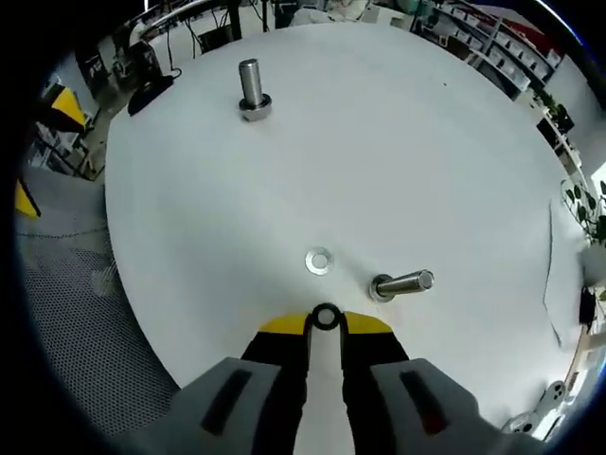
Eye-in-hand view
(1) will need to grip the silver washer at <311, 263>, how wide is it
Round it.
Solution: 0.02 m
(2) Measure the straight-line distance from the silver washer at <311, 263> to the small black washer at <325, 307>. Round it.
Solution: 0.03 m
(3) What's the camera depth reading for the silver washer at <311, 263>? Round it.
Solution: 0.14 m
